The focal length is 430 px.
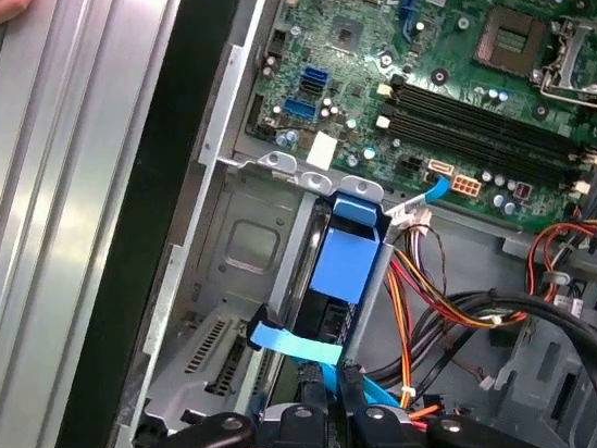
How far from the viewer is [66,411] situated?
0.17 m

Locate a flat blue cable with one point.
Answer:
(293,343)

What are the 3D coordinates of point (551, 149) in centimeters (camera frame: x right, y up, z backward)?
(17.8, 5.2, -29.9)

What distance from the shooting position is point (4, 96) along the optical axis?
1.082 feet

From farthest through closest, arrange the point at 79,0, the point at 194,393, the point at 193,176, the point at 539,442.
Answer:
the point at 79,0
the point at 539,442
the point at 194,393
the point at 193,176

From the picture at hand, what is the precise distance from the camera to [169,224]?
0.16m

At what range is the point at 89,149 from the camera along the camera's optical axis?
1.090 feet

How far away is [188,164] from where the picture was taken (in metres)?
0.16

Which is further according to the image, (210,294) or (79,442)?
(210,294)

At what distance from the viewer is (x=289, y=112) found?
306mm

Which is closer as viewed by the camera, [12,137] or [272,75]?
[272,75]

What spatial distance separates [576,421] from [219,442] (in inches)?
12.00

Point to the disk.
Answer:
(344, 253)

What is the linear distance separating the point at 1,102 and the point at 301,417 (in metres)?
0.35

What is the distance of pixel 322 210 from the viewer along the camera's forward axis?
180mm

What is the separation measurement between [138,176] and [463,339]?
278mm

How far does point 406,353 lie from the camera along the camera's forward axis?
26.4 centimetres

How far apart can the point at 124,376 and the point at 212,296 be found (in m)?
0.17

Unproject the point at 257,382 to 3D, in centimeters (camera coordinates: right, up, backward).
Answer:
(-1.8, -6.8, -18.6)
